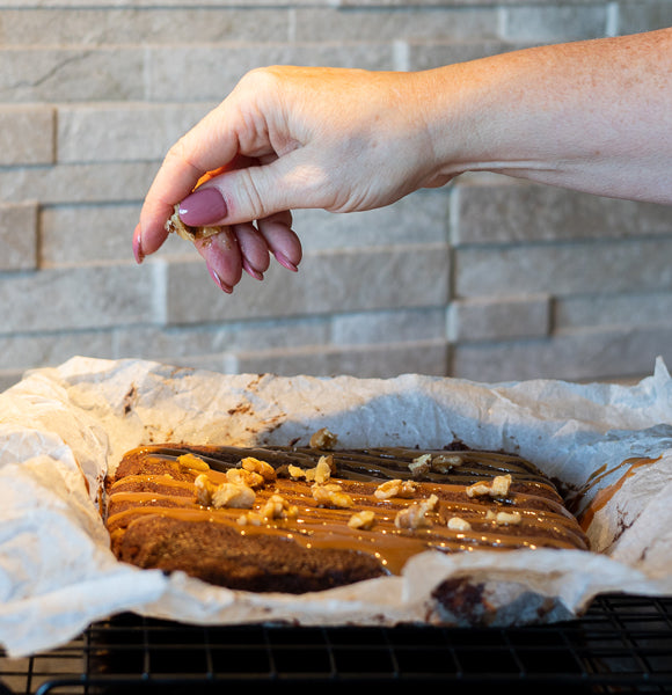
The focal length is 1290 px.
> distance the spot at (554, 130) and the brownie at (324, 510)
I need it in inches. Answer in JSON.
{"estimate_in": 9.0}
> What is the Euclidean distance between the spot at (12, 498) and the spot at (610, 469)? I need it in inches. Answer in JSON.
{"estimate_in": 13.1}
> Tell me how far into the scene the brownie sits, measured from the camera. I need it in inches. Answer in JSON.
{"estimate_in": 25.9}
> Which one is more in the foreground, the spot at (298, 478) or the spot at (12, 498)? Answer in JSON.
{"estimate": "spot at (12, 498)"}
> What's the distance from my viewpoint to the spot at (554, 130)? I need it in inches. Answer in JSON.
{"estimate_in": 26.2}
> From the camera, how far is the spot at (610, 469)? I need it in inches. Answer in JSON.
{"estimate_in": 28.5}
